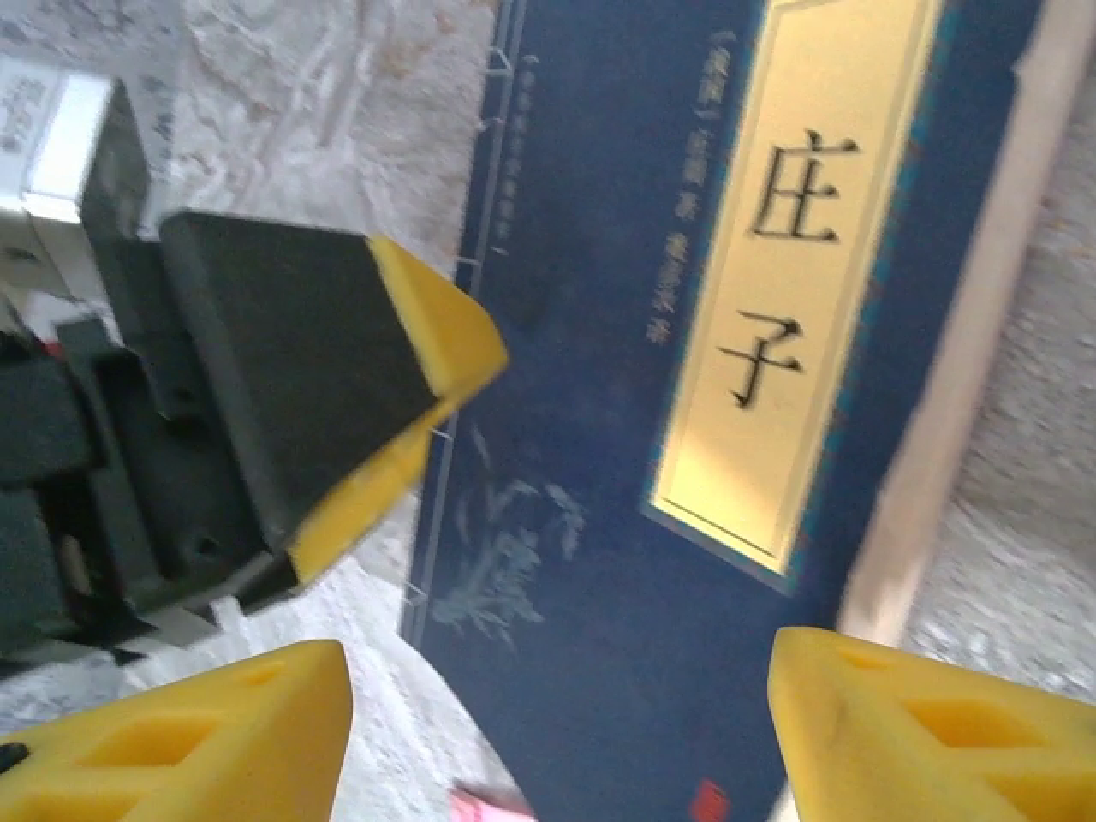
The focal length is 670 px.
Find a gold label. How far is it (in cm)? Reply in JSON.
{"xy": [797, 276], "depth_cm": 12.2}
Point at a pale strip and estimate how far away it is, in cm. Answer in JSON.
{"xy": [959, 394], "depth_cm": 11.1}
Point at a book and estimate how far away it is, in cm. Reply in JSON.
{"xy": [583, 567], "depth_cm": 15.9}
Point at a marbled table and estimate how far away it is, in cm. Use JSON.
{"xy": [310, 103], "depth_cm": 25.5}
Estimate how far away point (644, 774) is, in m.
0.15
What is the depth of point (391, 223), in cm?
22.2
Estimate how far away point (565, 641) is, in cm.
16.5
